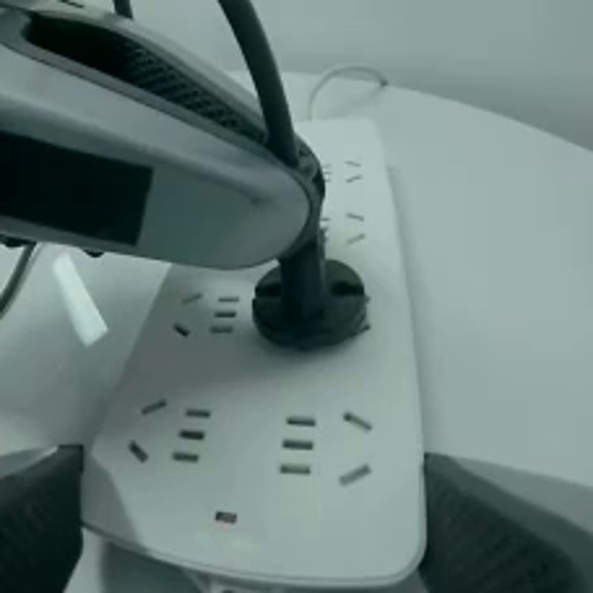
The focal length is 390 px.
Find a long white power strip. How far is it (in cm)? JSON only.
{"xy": [248, 464], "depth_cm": 9.5}
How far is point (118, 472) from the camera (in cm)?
9.9
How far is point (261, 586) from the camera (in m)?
0.09
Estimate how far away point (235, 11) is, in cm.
7.2
